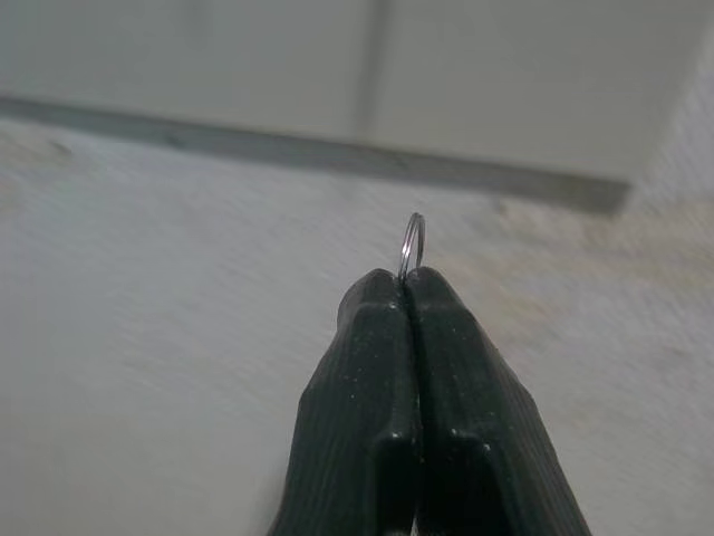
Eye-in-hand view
[request] distance from camera to pixel x=511, y=299?
(A) 8 centimeters
(B) 17 centimeters
[reply] (B)
[request] I need the actual distance from pixel x=671, y=223 to pixel x=511, y=299, not the on-screen one.
(A) 11 centimeters
(B) 22 centimeters
(C) 6 centimeters
(D) 43 centimeters
[reply] (C)
[request] Quick one: how much further out is pixel x=213, y=479 than pixel x=304, y=409?
(A) 21 centimeters
(B) 62 centimeters
(C) 105 centimeters
(D) 36 centimeters
[reply] (A)
